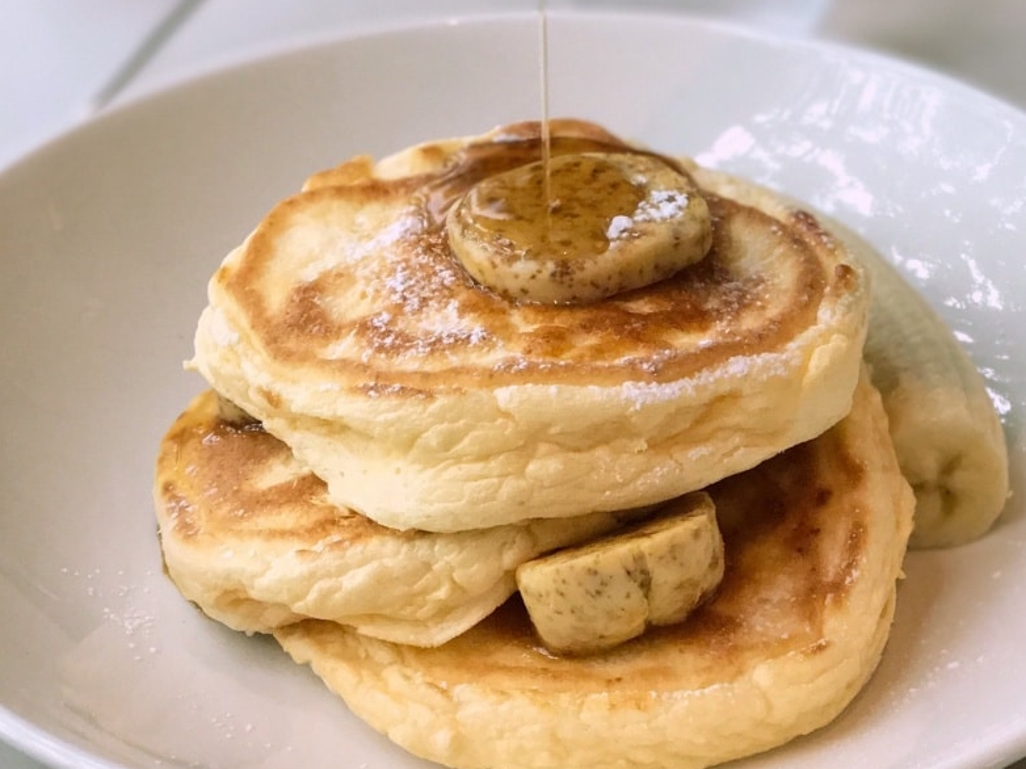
- Could you tell me how long the fluffy pancake at (522, 370) is in the real world in mm?
- 109 millimeters
- How wide does the stack of pancakes measure in mm?
- 118 millimeters
